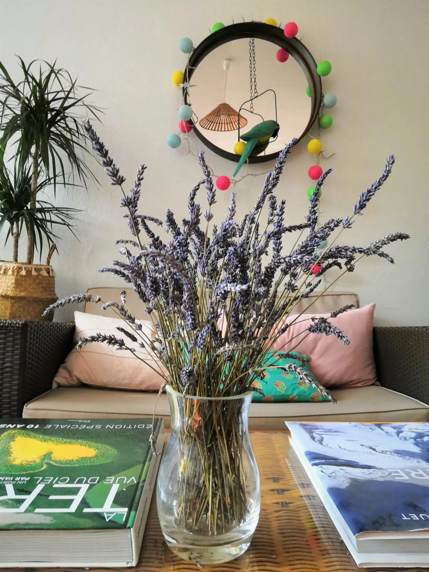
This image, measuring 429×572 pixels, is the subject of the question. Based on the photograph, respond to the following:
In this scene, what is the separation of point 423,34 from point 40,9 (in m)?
2.11

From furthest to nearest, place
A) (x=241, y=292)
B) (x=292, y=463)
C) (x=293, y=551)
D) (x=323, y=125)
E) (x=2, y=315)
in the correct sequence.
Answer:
(x=323, y=125) → (x=2, y=315) → (x=292, y=463) → (x=293, y=551) → (x=241, y=292)

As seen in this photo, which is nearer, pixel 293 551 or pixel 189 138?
pixel 293 551

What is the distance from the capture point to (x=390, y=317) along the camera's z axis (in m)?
2.19

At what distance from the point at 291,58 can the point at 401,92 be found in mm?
655

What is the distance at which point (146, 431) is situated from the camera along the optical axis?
769mm

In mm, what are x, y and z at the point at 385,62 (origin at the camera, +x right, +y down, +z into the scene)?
(959, -1251, 2197)

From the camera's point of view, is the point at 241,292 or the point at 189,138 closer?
the point at 241,292

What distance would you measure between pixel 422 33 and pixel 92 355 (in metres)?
2.44

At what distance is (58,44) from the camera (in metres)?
2.10

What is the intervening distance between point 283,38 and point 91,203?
4.43 ft

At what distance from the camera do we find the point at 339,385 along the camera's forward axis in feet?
5.56

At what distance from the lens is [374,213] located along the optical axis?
85.9 inches

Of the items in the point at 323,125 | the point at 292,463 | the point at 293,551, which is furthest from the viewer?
the point at 323,125

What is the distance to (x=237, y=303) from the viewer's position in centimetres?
45

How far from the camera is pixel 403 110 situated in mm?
2203

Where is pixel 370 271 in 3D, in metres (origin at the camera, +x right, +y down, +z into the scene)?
(0.86, -0.08, 2.17)

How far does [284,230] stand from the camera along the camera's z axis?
50cm

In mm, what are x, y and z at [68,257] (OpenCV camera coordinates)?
(-784, -154, 2105)

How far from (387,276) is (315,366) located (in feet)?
2.73

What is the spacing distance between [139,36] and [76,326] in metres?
1.59

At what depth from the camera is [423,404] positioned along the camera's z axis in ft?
4.48
